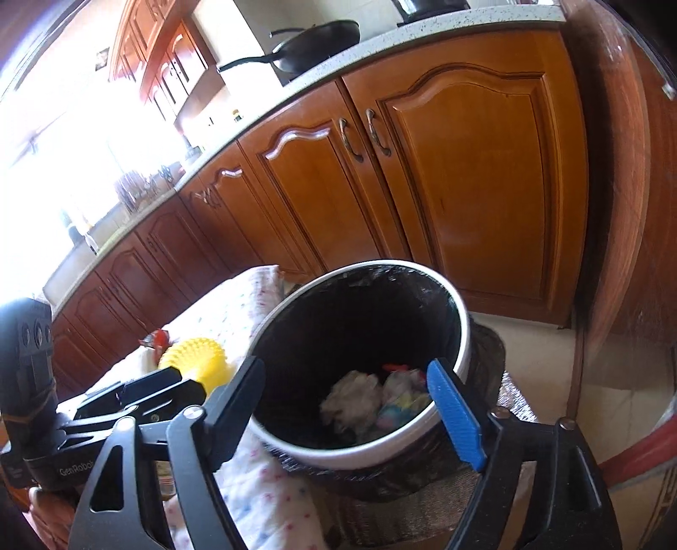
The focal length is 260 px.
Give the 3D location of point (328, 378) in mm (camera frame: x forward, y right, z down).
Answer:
(306, -18, 107)

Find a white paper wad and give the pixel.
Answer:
(353, 395)

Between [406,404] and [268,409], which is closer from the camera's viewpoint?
[268,409]

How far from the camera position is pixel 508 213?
0.456m

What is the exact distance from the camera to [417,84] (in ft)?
1.179

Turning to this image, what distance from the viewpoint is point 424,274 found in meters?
0.236

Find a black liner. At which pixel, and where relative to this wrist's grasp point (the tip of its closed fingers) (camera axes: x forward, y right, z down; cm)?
(350, 321), offset (18.5, 0.8, 0.1)

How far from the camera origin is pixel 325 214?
0.787 meters

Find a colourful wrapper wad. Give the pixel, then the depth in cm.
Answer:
(403, 400), 23.2 cm

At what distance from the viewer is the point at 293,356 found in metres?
0.280

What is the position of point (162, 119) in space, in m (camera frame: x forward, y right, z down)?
(1.264, -1.338, -1.268)

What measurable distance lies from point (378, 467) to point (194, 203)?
156.6 centimetres

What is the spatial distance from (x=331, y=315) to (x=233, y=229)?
3.663 feet

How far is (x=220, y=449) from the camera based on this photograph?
0.223 feet

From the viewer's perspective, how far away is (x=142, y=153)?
1.411m

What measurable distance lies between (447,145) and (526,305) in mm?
469

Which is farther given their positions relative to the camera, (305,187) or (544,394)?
(305,187)

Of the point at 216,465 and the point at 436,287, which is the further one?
the point at 436,287

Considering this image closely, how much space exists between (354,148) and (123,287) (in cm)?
151.4

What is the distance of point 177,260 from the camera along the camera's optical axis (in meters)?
1.395
